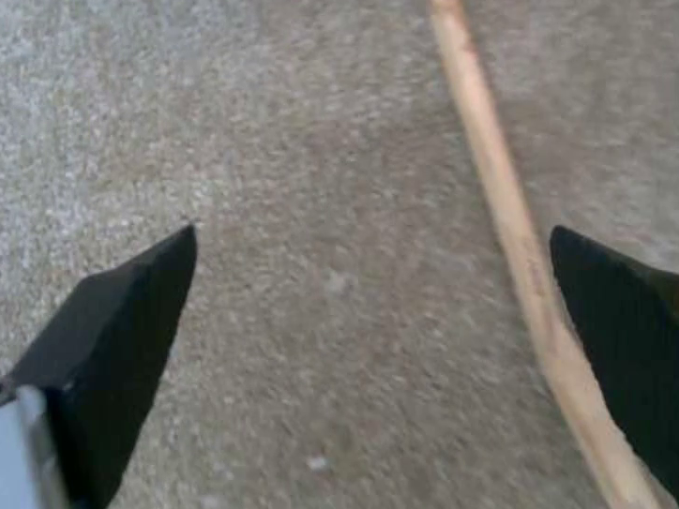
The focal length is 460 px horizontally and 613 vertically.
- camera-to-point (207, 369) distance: 20.4 centimeters.
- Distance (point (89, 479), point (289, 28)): 17.1 centimeters.
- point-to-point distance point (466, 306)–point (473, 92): 6.8 centimeters.
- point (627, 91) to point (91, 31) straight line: 24.8 centimeters.
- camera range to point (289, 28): 20.9 centimeters.
